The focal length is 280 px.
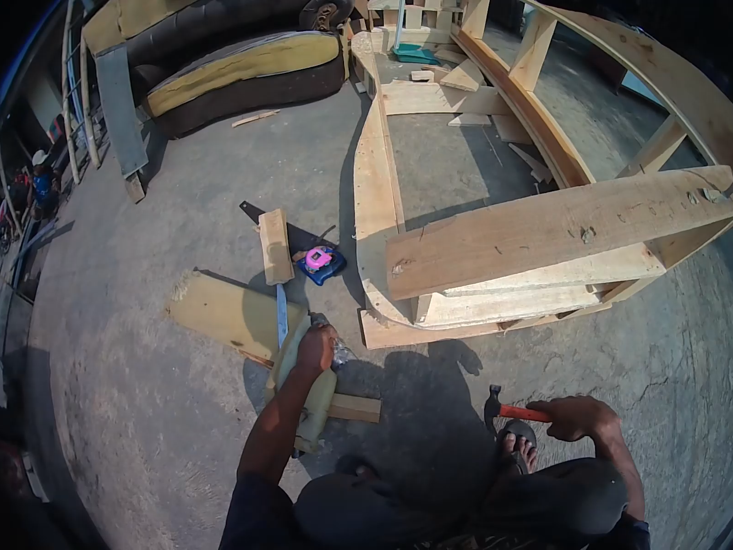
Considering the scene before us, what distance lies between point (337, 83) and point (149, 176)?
43.14 inches

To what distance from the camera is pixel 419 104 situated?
3.212 feet

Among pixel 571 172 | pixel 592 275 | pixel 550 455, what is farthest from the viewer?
pixel 571 172

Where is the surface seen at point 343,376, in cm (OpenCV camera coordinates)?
(-5.9, 25.0, 66.2)

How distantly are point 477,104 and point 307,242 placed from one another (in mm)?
890

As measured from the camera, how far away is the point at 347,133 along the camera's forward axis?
1017 millimetres

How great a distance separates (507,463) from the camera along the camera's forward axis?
493 millimetres

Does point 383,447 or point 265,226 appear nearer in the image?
point 383,447

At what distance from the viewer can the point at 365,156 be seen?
0.751m

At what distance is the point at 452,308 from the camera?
0.533 m

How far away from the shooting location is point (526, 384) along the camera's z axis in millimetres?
612

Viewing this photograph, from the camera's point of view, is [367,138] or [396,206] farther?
[367,138]

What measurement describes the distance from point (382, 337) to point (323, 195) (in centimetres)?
49.4

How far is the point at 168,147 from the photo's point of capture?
45.97 inches

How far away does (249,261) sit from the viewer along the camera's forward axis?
0.819 meters

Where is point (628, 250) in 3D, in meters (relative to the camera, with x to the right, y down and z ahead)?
(0.520, -0.055, 0.375)

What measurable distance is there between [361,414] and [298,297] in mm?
341

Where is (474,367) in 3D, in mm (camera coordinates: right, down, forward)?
(270, 233, 643)

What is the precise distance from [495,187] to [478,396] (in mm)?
661

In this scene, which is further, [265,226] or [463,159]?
[463,159]

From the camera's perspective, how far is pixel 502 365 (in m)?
0.636

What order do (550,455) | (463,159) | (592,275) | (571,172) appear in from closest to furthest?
(592,275), (550,455), (571,172), (463,159)

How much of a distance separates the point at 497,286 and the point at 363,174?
49.3cm
